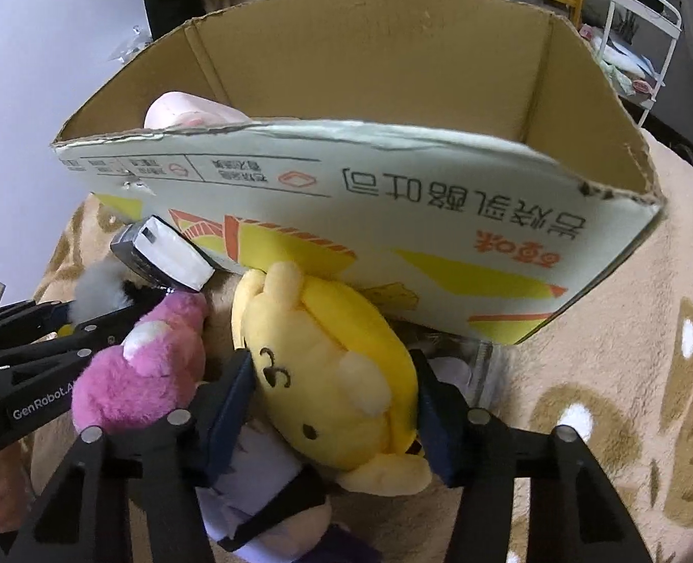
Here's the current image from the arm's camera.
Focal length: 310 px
Query: How far off is the point at [269, 492] from whoever took this picture?
Result: 8.3 cm.
Query: what is distance of the spot at pixel [128, 452] to the camera
Result: 5.8 cm.
Query: How far off is the yellow bear plush at [330, 365] from whoever took this picture?
Result: 9.7 cm.
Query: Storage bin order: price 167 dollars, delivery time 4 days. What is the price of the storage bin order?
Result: The price is 167 dollars.
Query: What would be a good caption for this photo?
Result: Gripper holding a yellow plush toy by a box
Query: How far does the open cardboard box at [381, 202] lie from the point of view of this shot?
Result: 7.2 cm.
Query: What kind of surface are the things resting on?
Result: A soft tan patterned blanket
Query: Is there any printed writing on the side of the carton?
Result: Yes, there is.
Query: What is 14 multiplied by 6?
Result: 84
